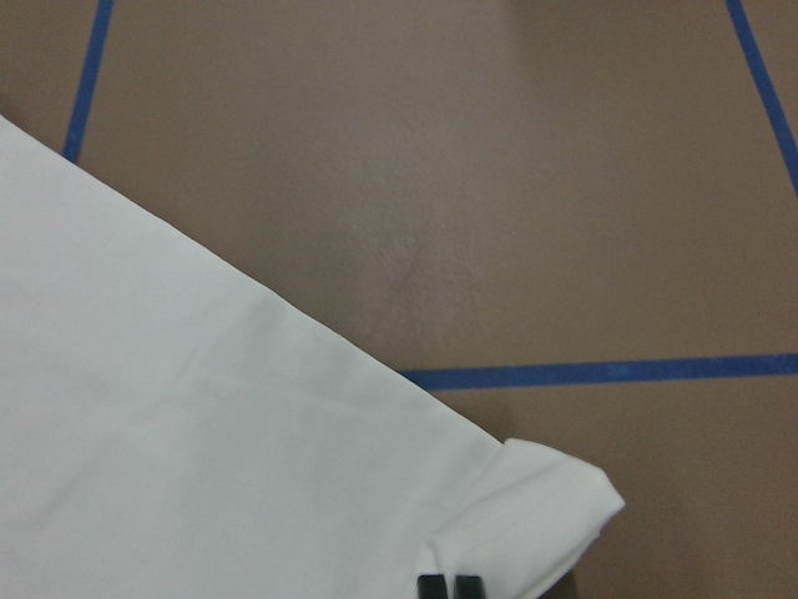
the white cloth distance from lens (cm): 26
